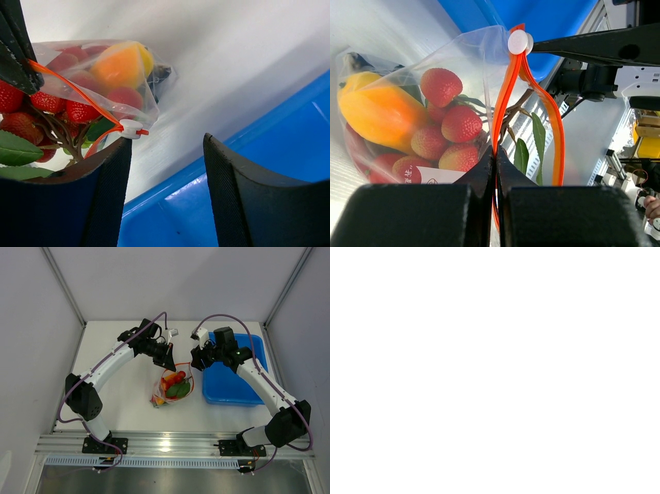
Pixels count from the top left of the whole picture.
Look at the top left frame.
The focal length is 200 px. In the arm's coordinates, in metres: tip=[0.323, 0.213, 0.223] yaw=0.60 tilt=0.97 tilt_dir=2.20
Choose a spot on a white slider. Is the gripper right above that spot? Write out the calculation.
White slider: at (131, 128)
Going straight down, the gripper lands at: (173, 141)
Offset right in the image: about -0.026 m
Offset up in the image: about 0.013 m
Image right, in the arm's axes = (cos(yaw), sin(yaw)) = (cos(0.60), sin(0.60)) = (0.825, 0.565)
Image up, in the arm's axes = (-sin(yaw), cos(yaw)) = (-0.565, 0.825)
Move = offset right * image right + offset up * image up = -0.026 * (0.825, 0.565) + 0.013 * (-0.565, 0.825) = (-0.029, -0.004) m
New position = tip + move = (0.323, 0.213) + (-0.029, -0.004) = (0.294, 0.209) m
Distance to move = sqrt((-0.029)^2 + (-0.004)^2) = 0.029 m
Lined up (within 0.02 m)? 0.029 >= 0.02, so no
